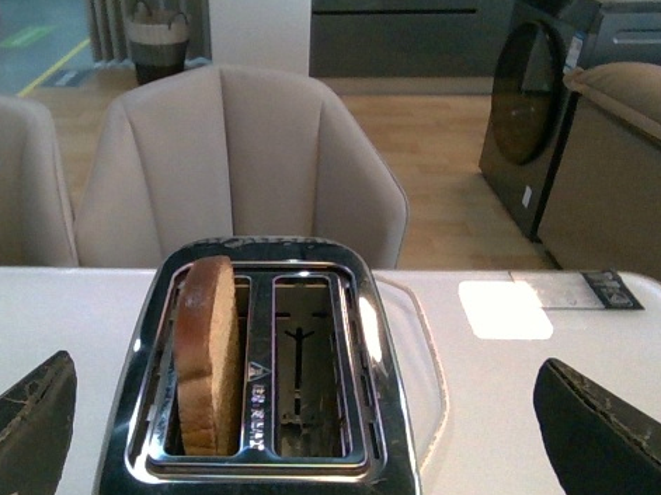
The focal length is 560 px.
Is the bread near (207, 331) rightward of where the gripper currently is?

no

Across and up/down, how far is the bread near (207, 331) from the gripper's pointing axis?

Move 3.3 centimetres left and 9.9 centimetres down.

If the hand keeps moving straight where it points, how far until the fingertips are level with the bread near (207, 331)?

13.7 centimetres from the fingertips.

